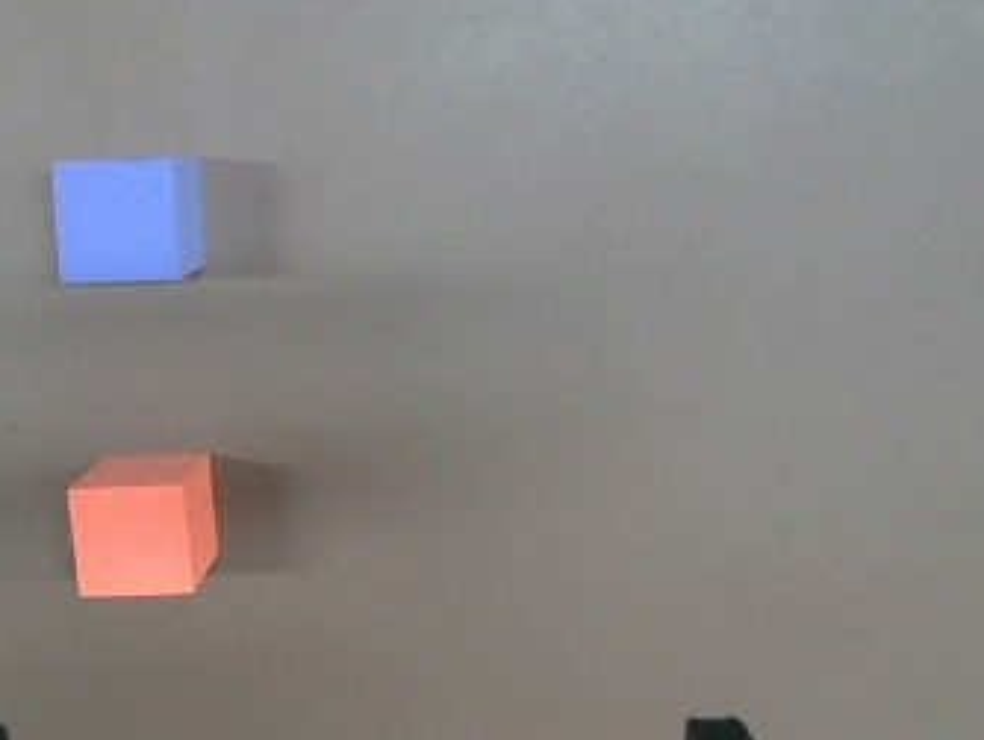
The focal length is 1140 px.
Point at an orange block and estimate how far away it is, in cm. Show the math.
Position in the image: (145, 520)
Opposite edges: (72, 530), (219, 523)
Apparent size = √((219 − 72)² + (530 − 523)²) = 147 px
True size ≈ 8.1 cm
Distance = focal length × true size / apparent size = 1140 × 8.1 / 147 = 62.8 cm
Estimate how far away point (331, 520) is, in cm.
65.6
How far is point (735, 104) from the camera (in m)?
0.604
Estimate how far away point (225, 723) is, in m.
0.682
